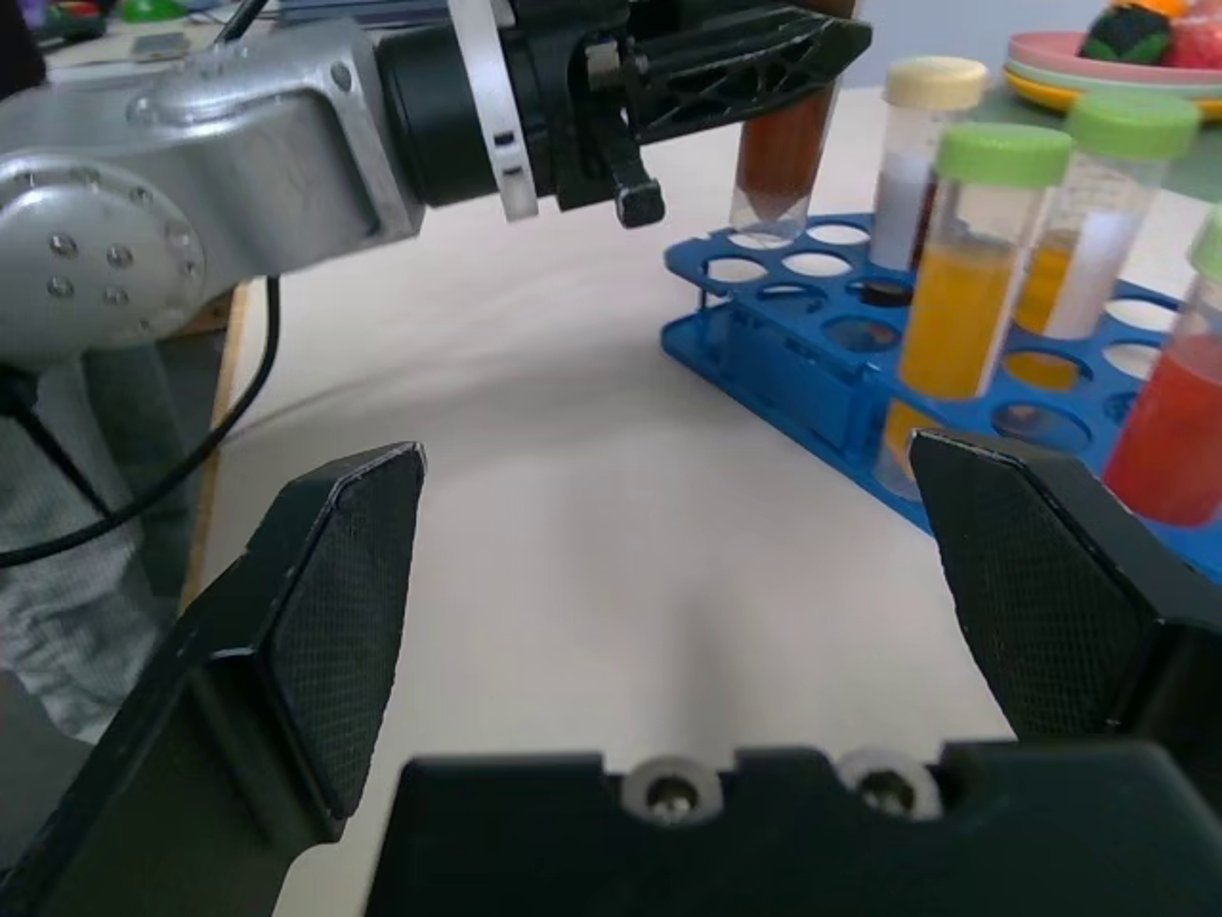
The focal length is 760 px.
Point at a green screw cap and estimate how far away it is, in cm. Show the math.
Position in the image: (982, 153)
Edge pixels: (940, 149), (1068, 160)
Span in pixels = √((1068 − 940)² + (160 − 149)²) = 128 px
True span ≈ 3.1 cm
Depth = focal length × true span ÷ span in pixels = 760 × 3.1 ÷ 128 = 18.4 cm
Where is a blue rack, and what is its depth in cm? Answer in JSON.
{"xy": [791, 342], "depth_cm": 27.4}
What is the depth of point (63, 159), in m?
0.17
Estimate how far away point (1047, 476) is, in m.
0.08
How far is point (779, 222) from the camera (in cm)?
30.2
